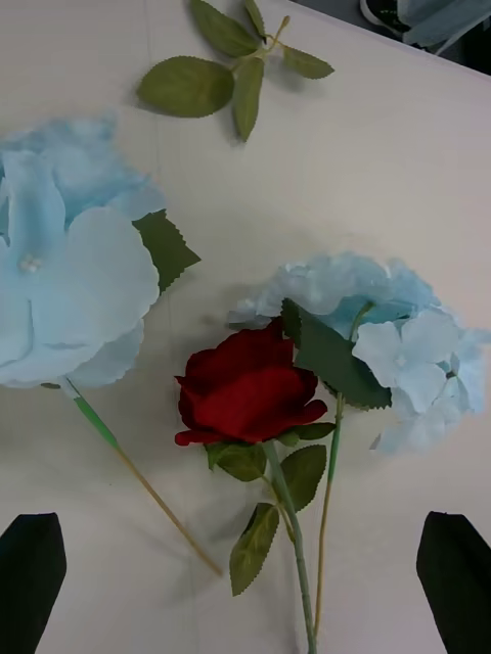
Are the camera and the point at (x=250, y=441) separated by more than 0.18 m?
yes

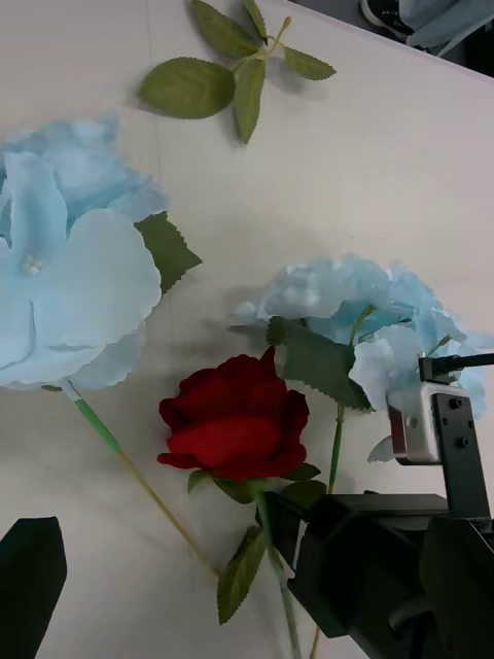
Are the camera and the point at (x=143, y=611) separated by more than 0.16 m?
yes

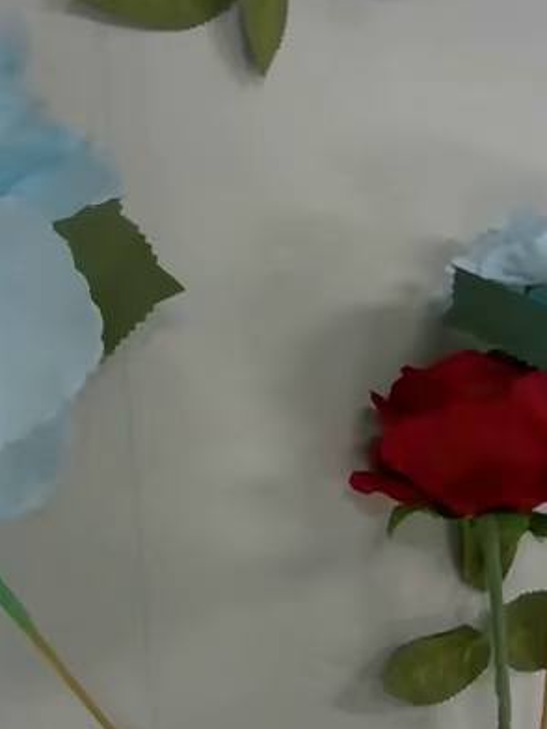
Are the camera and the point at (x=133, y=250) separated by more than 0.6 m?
no

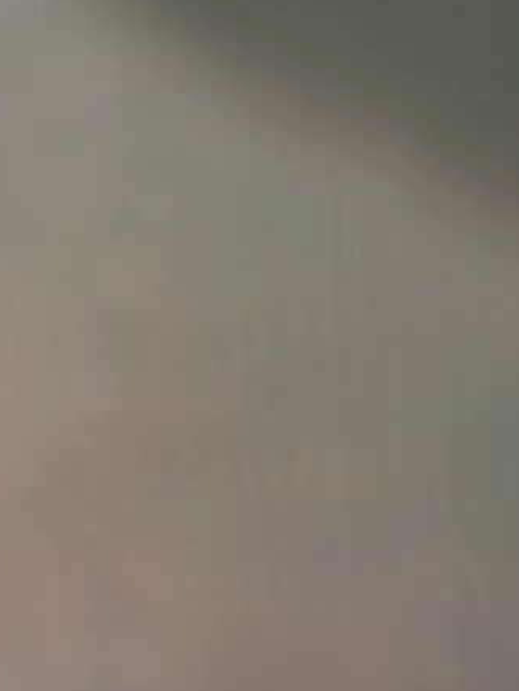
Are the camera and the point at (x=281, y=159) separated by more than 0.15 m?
no

